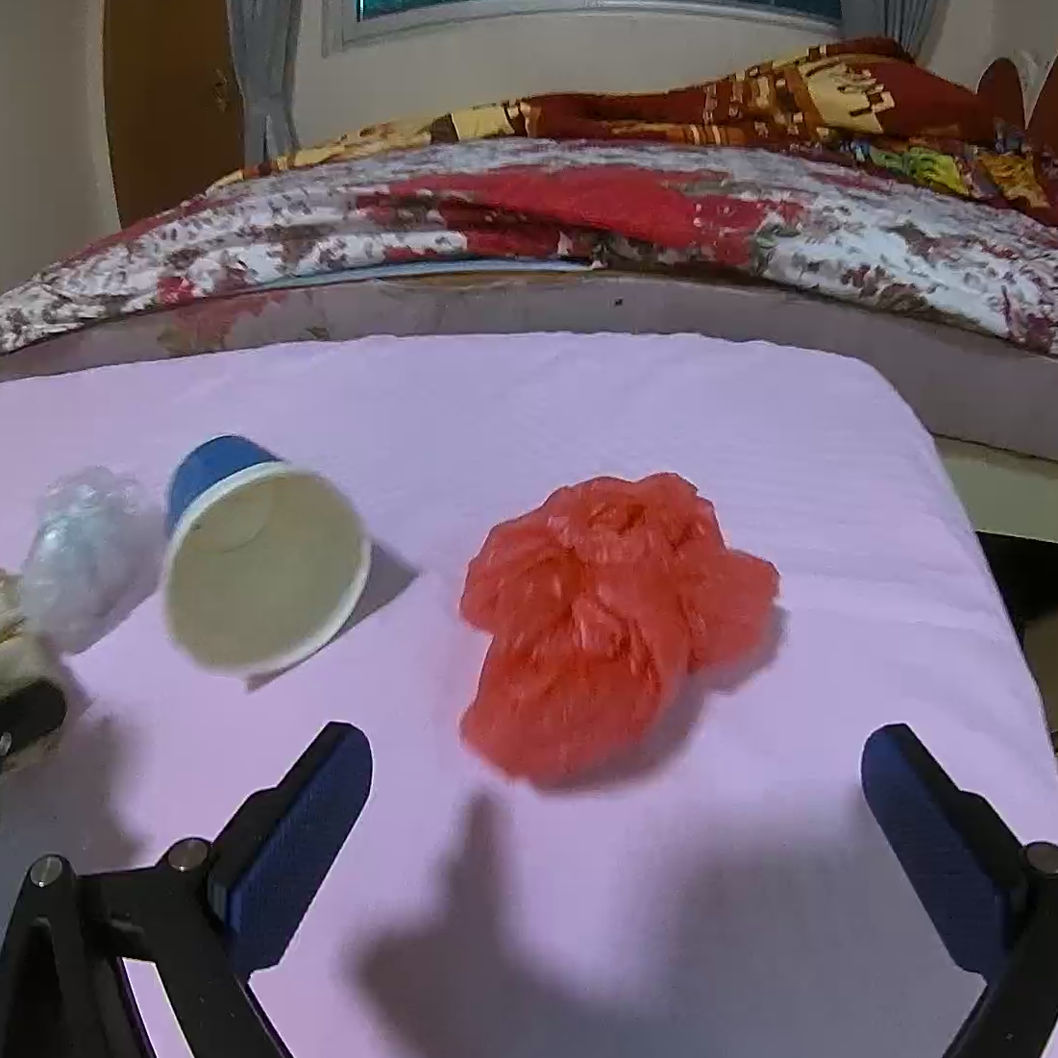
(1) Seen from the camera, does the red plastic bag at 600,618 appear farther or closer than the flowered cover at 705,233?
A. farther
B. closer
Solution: B
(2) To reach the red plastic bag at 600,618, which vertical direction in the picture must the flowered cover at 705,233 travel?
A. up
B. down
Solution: B
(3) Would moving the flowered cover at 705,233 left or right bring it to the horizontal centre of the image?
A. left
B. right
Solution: A
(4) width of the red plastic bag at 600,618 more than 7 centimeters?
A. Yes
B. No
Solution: A
